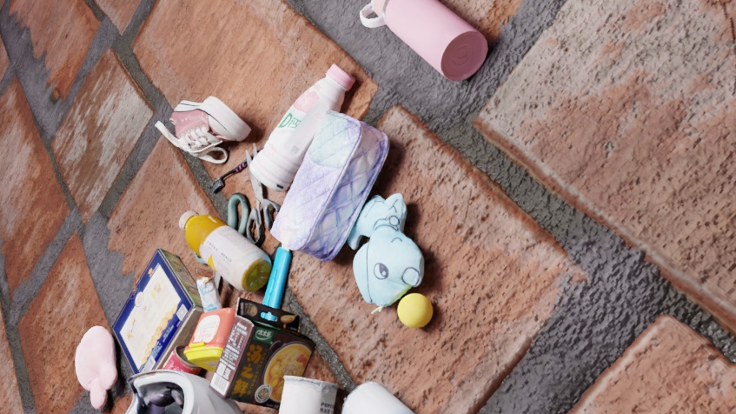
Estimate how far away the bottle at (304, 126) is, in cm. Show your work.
Opposite edges: (343, 70), (263, 183)
Actual size ≈ 20.3 cm
Size in pixels = √((343 - 263)² + (183 - 70)²) = 138 px
Focal length ≈ 800 px
Distance from the camera = focal length × actual size / size in pixels = 800 × 20.3 / 138 = 117.7 cm
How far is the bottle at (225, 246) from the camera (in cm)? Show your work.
Opposite edges: (180, 217), (266, 281)
Actual size ≈ 16.5 cm
Size in pixels = √((266 - 180)² + (281 - 217)²) = 107 px
Distance from the camera = focal length × actual size / size in pixels = 800 × 16.5 / 107 = 123.4 cm
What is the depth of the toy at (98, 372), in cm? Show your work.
Opposite edges: (95, 325), (102, 410)
Actual size ≈ 15.6 cm
Size in pixels = √((102 - 95)² + (410 - 325)²) = 85 px
Distance from the camera = focal length × actual size / size in pixels = 800 × 15.6 / 85 = 146.8 cm
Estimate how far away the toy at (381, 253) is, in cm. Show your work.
Opposite edges: (367, 202), (399, 300)
Actual size ≈ 12.8 cm
Size in pixels = √((399 - 367)² + (300 - 202)²) = 103 px
Distance from the camera = focal length × actual size / size in pixels = 800 × 12.8 / 103 = 99.4 cm
